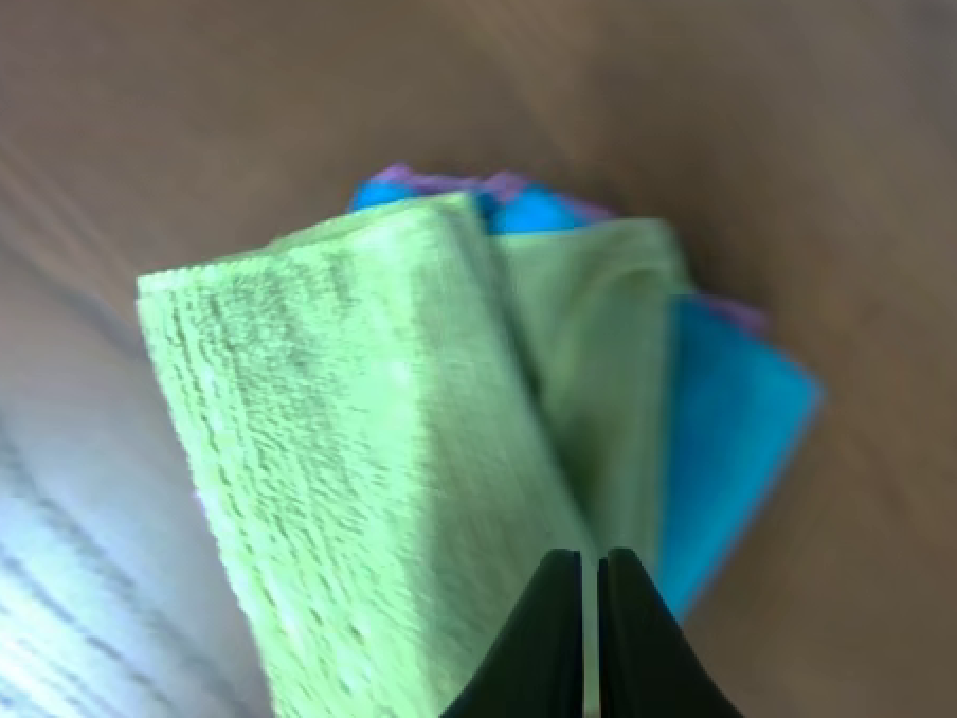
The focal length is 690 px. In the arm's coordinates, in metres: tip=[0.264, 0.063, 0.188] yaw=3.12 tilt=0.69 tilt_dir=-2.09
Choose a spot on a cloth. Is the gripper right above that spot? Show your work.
Cloth: at (426, 422)
Spot straight below the gripper: (446, 512)
Offset right in the image ~ -0.006 m
Offset up in the image ~ 0.023 m
Image right, in the arm's axes = (cos(yaw), sin(yaw)) = (cos(3.12), sin(3.12)) = (-1.000, 0.022)
Image up, in the arm's axes = (-sin(yaw), cos(yaw)) = (-0.022, -1.000)
Move = offset right * image right + offset up * image up = -0.006 * (-1.000, 0.022) + 0.023 * (-0.022, -1.000) = (0.005, -0.023) m
Goal = tip + move = (0.264, 0.063) + (0.005, -0.023) = (0.269, 0.040) m
Distance to move = sqrt(0.005**2 + (-0.023)**2) = 0.024 m
Lined up (within 0.02 m)? 0.024 >= 0.02, so no
